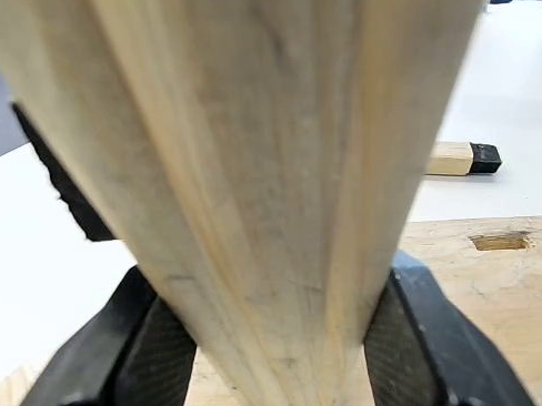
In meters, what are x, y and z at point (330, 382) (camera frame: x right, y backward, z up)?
(0.017, -0.090, -0.051)

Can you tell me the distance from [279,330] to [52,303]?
20.1cm

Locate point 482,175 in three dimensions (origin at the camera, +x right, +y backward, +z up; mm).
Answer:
(203, -316, 26)

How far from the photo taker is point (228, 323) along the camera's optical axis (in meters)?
0.069

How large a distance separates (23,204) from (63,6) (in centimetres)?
32.1

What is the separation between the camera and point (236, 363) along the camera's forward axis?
0.081 m

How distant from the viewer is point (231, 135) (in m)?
0.045

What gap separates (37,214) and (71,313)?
0.120 meters

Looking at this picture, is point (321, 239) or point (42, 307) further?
point (42, 307)

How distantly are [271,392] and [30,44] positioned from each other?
0.093 metres

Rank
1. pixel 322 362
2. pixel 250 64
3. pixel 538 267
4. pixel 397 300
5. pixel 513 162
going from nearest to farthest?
pixel 250 64
pixel 397 300
pixel 322 362
pixel 538 267
pixel 513 162

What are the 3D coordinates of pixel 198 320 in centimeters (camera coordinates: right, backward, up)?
(-1.5, -6.8, -2.4)

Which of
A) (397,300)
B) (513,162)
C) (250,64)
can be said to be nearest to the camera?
(250,64)

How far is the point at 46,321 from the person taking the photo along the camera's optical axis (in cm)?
20.1

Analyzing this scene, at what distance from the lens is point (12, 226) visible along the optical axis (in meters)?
0.273

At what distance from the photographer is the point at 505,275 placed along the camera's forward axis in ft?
0.633

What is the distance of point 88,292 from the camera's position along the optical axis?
0.713ft

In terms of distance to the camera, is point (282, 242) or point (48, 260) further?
point (48, 260)

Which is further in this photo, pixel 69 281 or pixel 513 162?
pixel 513 162

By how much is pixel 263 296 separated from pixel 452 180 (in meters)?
0.305

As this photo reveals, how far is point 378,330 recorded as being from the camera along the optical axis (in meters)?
0.068

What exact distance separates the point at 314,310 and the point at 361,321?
1.3 centimetres

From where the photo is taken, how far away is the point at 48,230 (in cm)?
26.8
